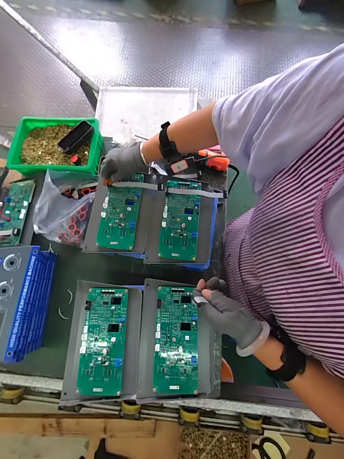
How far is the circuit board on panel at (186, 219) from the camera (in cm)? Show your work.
Edges: (188, 179), (176, 264)
True size: about 20.9 cm
Size in pixels = sqrt((188 - 176)^2 + (264 - 179)^2) = 86 px
Focal length: about 210 px
Depth = focal length * true size / size in pixels = 210 * 20.9 / 86 = 51.0 cm
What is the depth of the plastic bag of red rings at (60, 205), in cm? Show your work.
Edges: (71, 172), (53, 241)
True size: about 19.8 cm
Size in pixels = sqrt((71 - 53)^2 + (241 - 172)^2) = 71 px
Depth = focal length * true size / size in pixels = 210 * 19.8 / 71 = 58.6 cm
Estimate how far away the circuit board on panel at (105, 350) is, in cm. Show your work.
Edges: (112, 284), (96, 400)
True size: about 24.6 cm
Size in pixels = sqrt((112 - 96)^2 + (400 - 284)^2) = 117 px
Depth = focal length * true size / size in pixels = 210 * 24.6 / 117 = 44.2 cm
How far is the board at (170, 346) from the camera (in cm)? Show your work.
Edges: (181, 284), (173, 397)
True size: about 23.6 cm
Size in pixels = sqrt((181 - 173)^2 + (397 - 284)^2) = 113 px
Depth = focal length * true size / size in pixels = 210 * 23.6 / 113 = 43.9 cm
